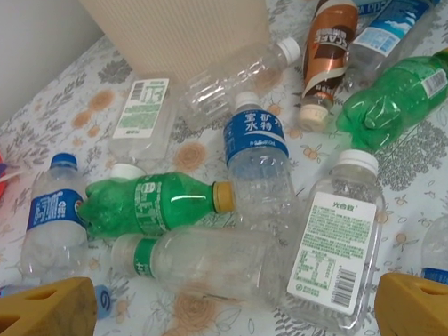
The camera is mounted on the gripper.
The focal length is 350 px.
<question>If only the gripper can be moved, which way, left or right, should it go in the camera image to line up with the white-labelled bottle at [335, 252]?</question>
<answer>right</answer>
<question>A scanner reads this picture one horizontal line at a time, beginning with the top line. Which of the white-labelled bottle at [335, 252] or the green bottle at [377, 114] does it reach first?</question>
<answer>the green bottle</answer>
